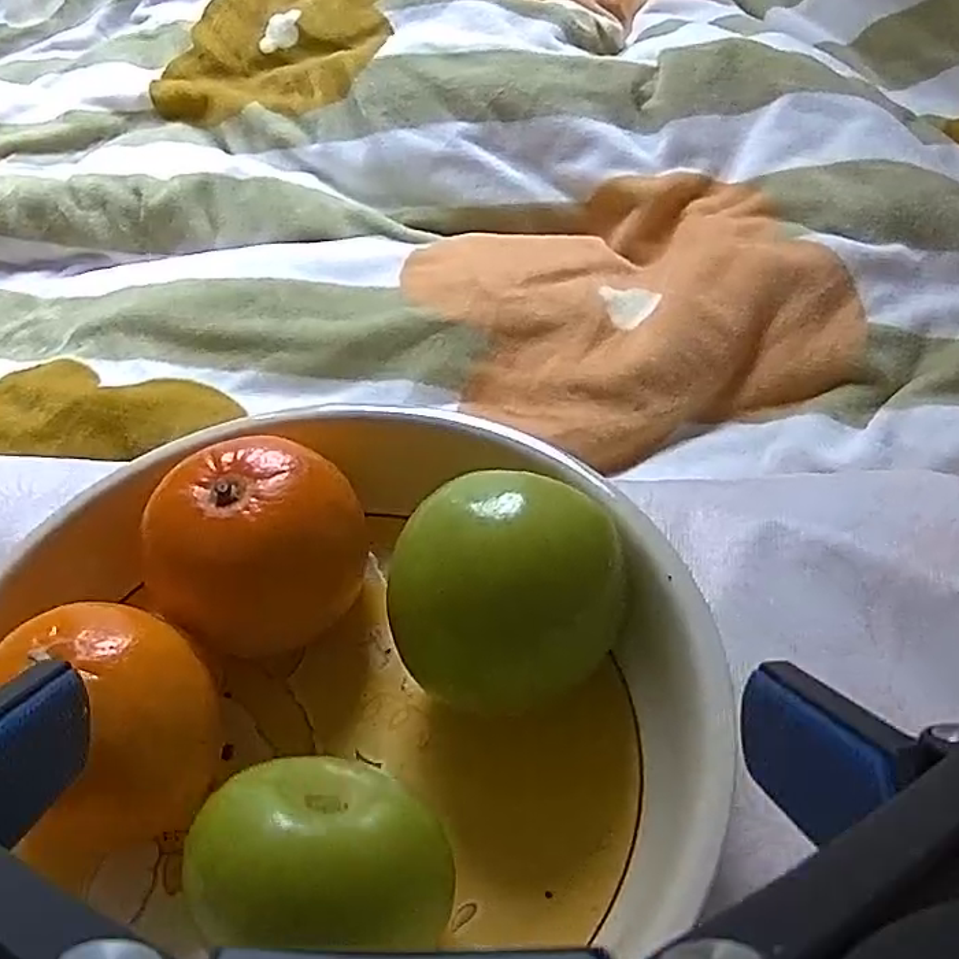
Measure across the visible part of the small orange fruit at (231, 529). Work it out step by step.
Actual span ≈ 5.7 cm
Opposite edges: (159, 485), (353, 603)
Apparent span = √((353 − 159)² + (603 − 485)²) = 227 px
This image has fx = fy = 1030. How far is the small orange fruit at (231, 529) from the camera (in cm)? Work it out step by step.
Distance from the camera = focal length × actual span / apparent span = 1030 × 5.7 / 227 = 25.9 cm
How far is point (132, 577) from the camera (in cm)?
28.2
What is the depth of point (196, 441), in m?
0.28
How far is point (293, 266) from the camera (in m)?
0.67
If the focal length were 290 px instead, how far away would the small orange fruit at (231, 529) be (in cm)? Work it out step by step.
Distance from the camera = focal length × actual span / apparent span = 290 × 5.7 / 227 = 7.3 cm
